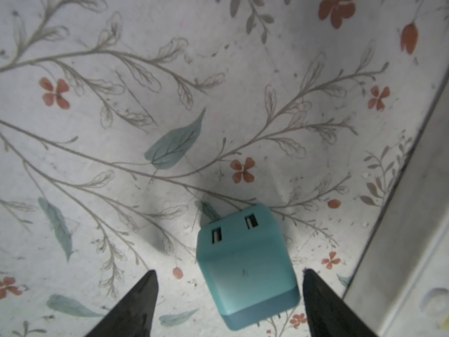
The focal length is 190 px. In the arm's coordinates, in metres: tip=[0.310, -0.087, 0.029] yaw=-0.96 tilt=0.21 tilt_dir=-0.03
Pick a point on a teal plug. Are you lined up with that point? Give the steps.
Teal plug: pixel (243, 259)
Where the gripper would land: (228, 282)
Gap right in the image ≈ 0.006 m
Gap up in the image ≈ 0.016 m
Image right, in the arm's axes = (cos(yaw), sin(yaw)) = (cos(-0.96), sin(-0.96)) = (0.574, -0.819)
Image up, in the arm's axes = (-sin(yaw), cos(yaw)) = (0.819, 0.574)
Move = gap right · image right + gap up · image up = 0.006 · (0.574, -0.819) + 0.016 · (0.819, 0.574) = (0.017, 0.004) m
Target = tip + move = (0.310, -0.087) + (0.017, 0.004) = (0.327, -0.083) m
Distance to move = √(0.017² + 0.004²) = 0.017 m
Lined up (within 0.02 m)? 0.017 < 0.02, so yes
